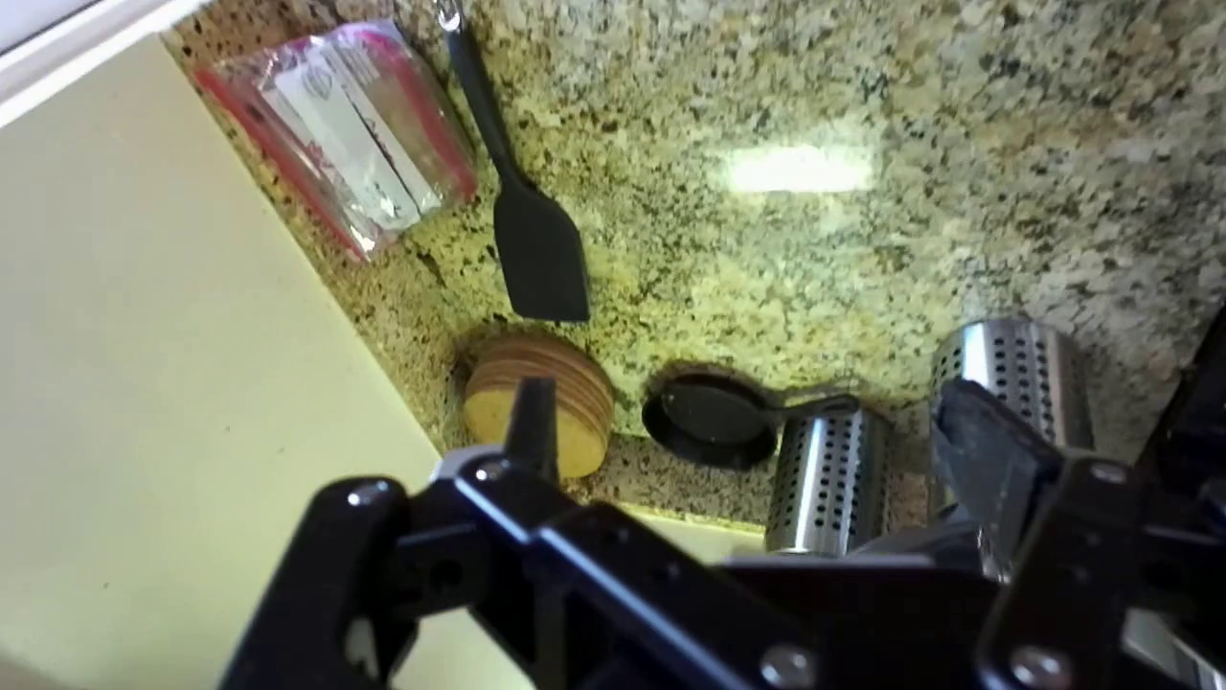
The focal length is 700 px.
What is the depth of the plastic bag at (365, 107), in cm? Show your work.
Real size ≈ 15.7 cm
Edge pixels: (284, 175), (422, 61)
Size in the image = √((422 − 284)² + (175 − 61)²) = 179 px
Distance from the camera = focal length × real size / size in the image = 700 × 15.7 / 179 = 61.4 cm
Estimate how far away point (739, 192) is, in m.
0.596
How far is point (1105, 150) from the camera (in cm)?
48.2
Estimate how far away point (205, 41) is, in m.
0.543
